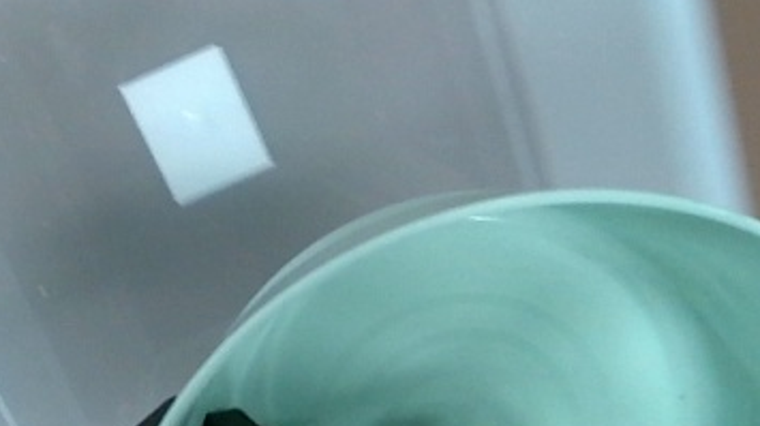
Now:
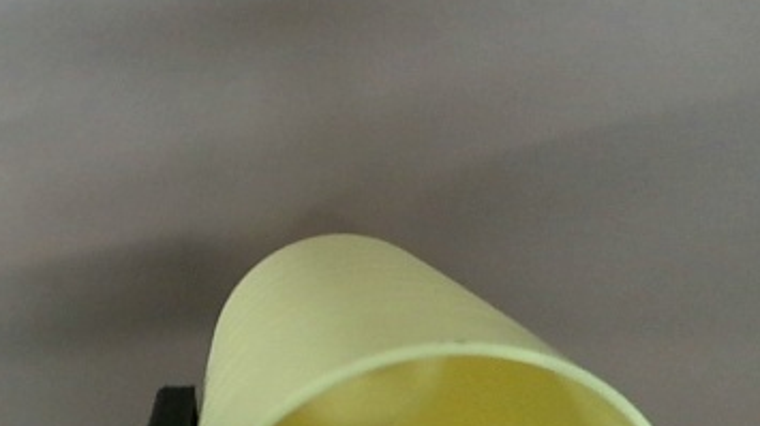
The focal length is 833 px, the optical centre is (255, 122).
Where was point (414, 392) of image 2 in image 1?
out of view
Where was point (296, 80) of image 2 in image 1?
out of view
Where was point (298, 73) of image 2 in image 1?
out of view
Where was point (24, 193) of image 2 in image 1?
out of view
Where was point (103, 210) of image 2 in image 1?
out of view
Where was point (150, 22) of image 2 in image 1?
out of view
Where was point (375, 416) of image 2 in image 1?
out of view
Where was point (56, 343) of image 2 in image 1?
out of view
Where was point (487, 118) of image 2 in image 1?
out of view
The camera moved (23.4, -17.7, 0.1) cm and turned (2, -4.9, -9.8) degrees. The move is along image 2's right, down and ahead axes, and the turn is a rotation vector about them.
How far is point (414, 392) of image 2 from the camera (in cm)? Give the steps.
Same point in image 1: out of view, so can't triangulate
Estimated depth ≈ 21.3 cm
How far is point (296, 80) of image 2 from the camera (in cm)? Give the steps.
Same point in image 1: out of view, so can't triangulate
Estimated depth ≈ 22.7 cm
